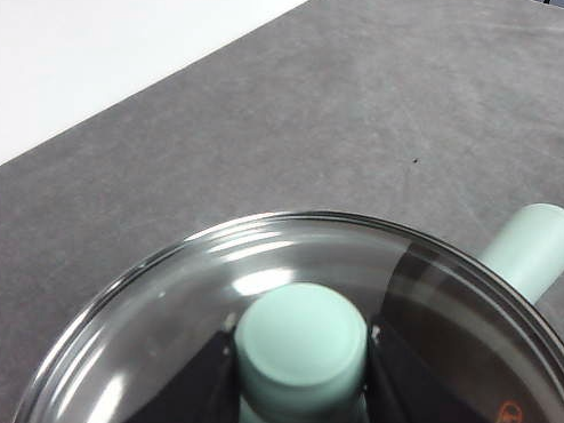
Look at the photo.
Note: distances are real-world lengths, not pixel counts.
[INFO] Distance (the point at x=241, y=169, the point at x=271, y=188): 0.036m
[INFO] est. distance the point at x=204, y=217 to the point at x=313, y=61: 0.259m
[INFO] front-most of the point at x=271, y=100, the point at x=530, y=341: The point at x=530, y=341
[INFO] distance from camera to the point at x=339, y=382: 0.104m
